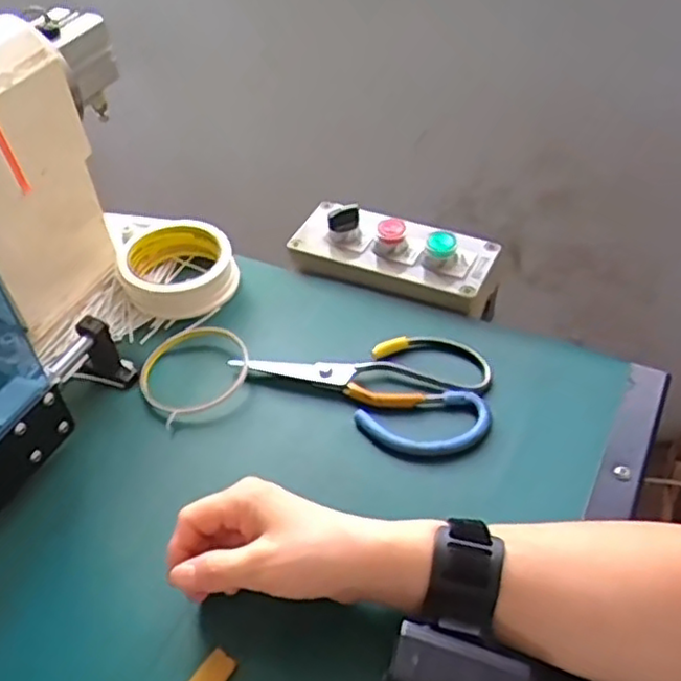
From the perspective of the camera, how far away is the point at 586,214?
43.05 inches

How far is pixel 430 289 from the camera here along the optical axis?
0.618m

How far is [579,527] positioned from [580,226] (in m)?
0.827

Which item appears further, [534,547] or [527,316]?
[527,316]

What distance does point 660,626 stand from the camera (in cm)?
36.4

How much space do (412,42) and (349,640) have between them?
2.812ft

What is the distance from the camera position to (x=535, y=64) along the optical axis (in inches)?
30.19

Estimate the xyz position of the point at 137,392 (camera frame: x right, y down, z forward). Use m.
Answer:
(-0.154, 0.040, 0.556)

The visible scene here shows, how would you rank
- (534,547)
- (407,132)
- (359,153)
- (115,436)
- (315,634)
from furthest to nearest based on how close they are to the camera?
(359,153)
(407,132)
(115,436)
(315,634)
(534,547)

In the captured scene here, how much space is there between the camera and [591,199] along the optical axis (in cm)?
105.2

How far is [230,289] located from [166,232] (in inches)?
3.38

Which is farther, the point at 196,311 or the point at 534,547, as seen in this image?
the point at 196,311

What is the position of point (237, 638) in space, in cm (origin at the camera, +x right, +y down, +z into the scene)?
(-5.9, 17.0, 41.9)

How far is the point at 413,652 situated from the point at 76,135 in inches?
17.88

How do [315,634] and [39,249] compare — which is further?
[39,249]

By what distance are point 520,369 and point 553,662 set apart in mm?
218

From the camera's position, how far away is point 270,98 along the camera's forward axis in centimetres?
160.3

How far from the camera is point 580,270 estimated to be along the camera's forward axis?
4.130 feet

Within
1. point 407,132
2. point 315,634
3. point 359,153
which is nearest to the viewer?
point 315,634

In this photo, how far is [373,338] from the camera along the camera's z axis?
1.964ft

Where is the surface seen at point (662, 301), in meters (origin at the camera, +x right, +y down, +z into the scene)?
(0.529, -0.064, 1.202)

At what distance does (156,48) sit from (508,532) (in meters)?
1.603

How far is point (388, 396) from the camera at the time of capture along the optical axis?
54.1 centimetres
